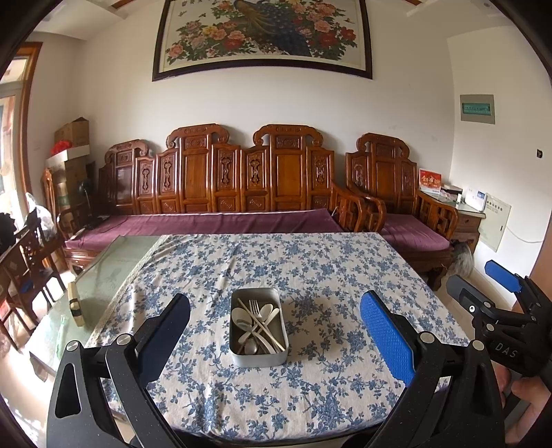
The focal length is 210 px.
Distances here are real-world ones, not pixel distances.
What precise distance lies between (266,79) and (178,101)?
2.315ft

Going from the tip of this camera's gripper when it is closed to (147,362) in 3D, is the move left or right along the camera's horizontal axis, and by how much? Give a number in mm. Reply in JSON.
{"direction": "left", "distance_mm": 51}

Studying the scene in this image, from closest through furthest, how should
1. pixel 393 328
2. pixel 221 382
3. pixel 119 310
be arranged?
pixel 393 328
pixel 221 382
pixel 119 310

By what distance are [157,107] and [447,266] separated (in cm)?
255.6

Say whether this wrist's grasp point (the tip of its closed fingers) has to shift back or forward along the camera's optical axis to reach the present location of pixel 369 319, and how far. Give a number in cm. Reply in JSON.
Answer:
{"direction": "back", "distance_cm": 3.1}

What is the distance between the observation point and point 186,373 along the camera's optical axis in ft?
1.143

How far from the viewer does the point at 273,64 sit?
3.995ft

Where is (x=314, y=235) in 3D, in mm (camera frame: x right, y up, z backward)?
(173, -4, -944)

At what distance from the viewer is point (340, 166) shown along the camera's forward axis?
1565mm

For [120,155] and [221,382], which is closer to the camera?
[221,382]

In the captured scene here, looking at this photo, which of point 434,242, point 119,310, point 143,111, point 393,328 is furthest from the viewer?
point 143,111

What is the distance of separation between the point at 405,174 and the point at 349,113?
0.693m

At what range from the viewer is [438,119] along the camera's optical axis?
1352 mm

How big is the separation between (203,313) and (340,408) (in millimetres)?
408

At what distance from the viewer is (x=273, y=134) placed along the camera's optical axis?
4.681 ft

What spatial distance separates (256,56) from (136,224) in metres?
1.548

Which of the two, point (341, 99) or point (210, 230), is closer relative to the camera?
point (210, 230)

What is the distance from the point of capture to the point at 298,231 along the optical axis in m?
1.234

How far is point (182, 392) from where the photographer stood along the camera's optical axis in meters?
0.306

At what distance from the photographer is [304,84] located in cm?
130.6

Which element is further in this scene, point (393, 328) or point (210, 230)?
point (210, 230)

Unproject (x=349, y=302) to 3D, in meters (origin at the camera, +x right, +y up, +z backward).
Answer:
(0.211, -0.196, -0.562)

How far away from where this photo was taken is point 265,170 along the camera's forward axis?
1.497 metres

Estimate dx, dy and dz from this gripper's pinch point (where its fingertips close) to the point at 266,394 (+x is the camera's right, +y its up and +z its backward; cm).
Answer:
(-1.7, -27.3, -19.3)

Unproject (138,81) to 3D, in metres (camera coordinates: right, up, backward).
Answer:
(-1.184, 1.324, -1.169)

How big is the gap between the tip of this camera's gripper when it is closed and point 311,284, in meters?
0.537

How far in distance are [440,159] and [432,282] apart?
1.203 m
